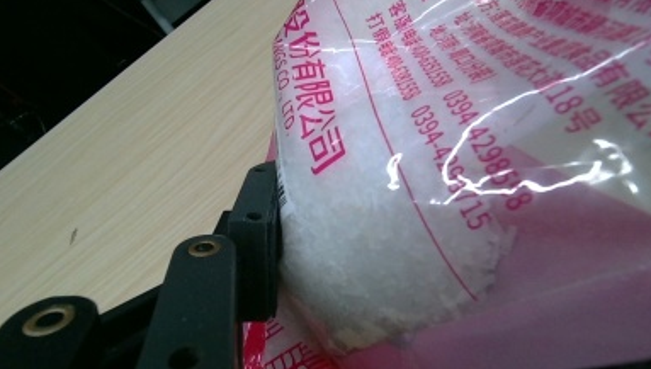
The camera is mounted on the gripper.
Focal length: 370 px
Am I right that the spot at (294, 320) is closer to the camera than the bag located at (430, 199), or not?
no
Am I right that the spot at (36, 24) is closer to the camera than the spot at (379, 284), or not?
no
Am I right that the spot at (376, 247) is closer to the camera than the spot at (204, 75), or not?
yes
Am I right that the spot at (345, 41) is closer to the camera than the spot at (119, 21), or not?
yes
